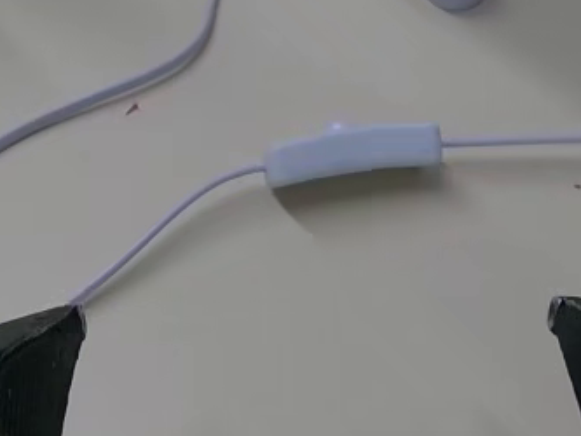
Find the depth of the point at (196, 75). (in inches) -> Depth: 10.9 in.
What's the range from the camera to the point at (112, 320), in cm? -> It's about 21.3 cm away.
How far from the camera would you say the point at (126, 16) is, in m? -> Depth: 0.298 m.
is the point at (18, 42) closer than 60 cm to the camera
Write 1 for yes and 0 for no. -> 1
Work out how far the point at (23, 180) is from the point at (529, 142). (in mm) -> approx 182 mm
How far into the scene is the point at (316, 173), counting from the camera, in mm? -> The depth is 224 mm.
